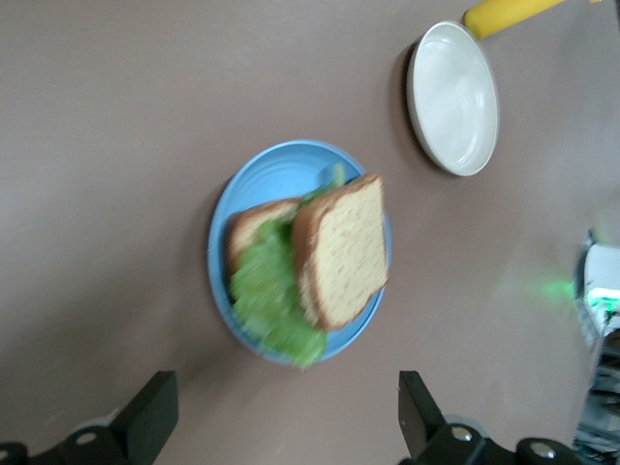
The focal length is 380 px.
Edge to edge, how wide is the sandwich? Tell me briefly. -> Something like 0.139 m.
